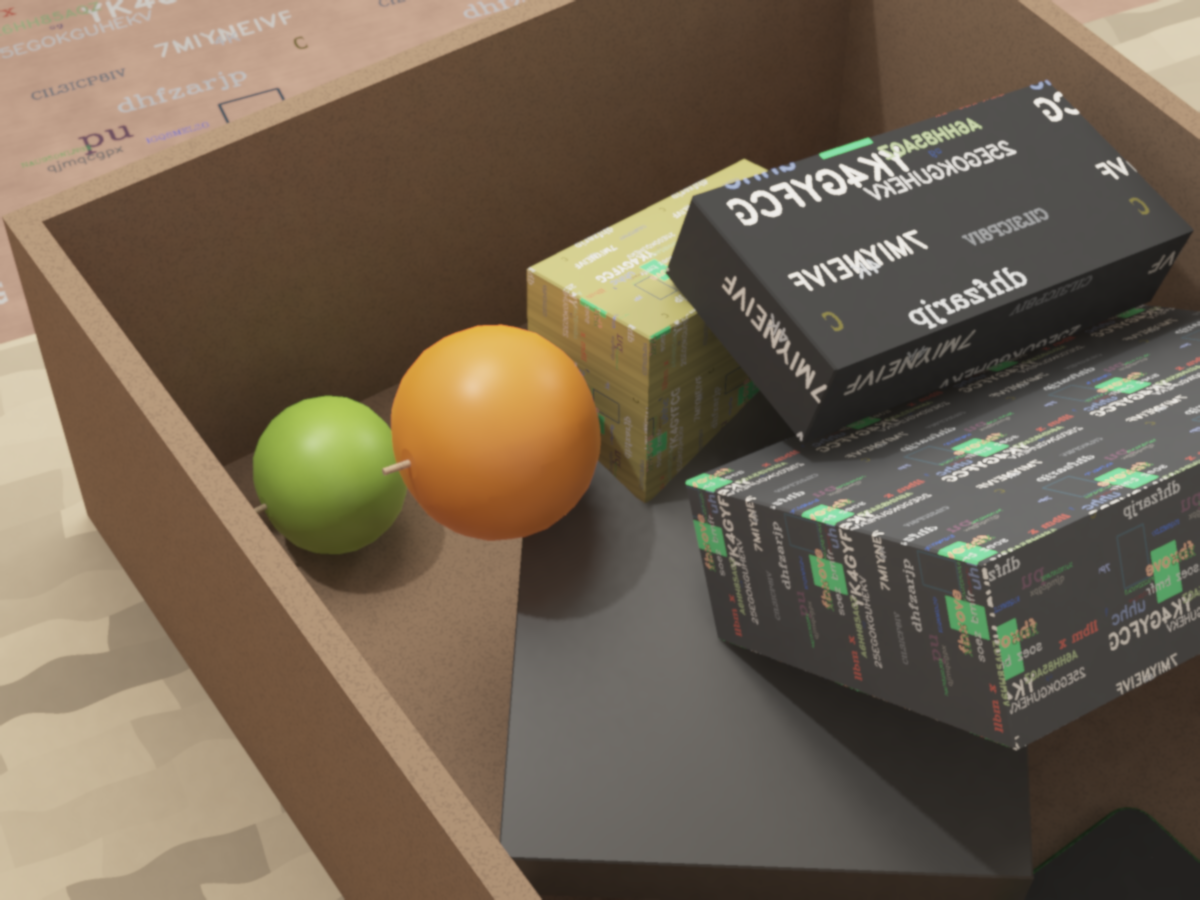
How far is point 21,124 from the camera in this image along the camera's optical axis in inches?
88.34

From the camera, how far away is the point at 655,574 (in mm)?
801

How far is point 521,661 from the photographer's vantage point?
30.98 inches

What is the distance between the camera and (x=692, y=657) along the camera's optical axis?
2.575 feet

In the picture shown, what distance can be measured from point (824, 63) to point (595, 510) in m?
0.29

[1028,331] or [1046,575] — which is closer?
[1046,575]

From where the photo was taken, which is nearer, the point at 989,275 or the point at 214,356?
the point at 989,275

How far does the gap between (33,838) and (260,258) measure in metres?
0.24

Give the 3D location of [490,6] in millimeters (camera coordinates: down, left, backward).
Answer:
(-482, 119, -2369)

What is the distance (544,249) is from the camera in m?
0.96

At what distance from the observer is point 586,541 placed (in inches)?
31.81

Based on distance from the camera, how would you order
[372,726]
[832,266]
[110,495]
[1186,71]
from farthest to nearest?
[1186,71] → [110,495] → [832,266] → [372,726]

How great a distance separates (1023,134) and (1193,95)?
0.31 m

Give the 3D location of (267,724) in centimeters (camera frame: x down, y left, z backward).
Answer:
(9.8, 11.9, -78.0)

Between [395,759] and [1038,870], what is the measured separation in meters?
0.28

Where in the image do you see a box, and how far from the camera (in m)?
(922, 255), 0.769 m

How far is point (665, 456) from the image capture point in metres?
0.81

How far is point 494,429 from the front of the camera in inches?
29.54
